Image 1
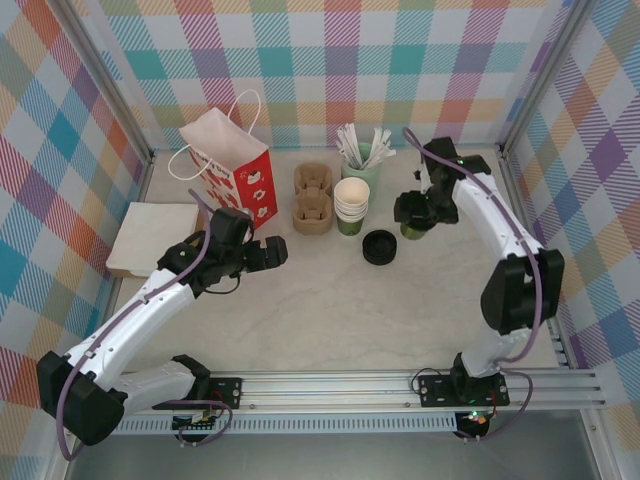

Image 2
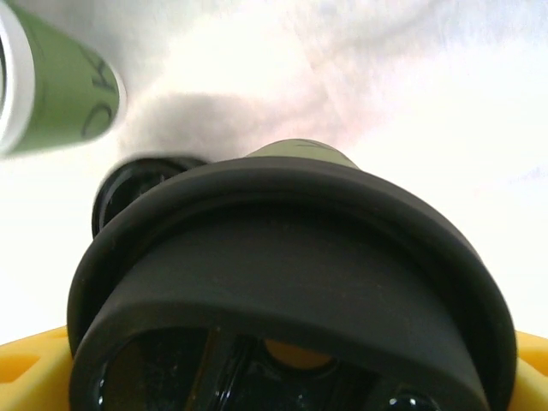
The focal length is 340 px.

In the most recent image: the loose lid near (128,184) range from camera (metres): 0.20
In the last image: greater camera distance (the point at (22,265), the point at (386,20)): point at (22,265)
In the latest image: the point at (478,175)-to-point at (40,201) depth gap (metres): 0.05
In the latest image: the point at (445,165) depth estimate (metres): 0.22
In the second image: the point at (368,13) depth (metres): 0.21
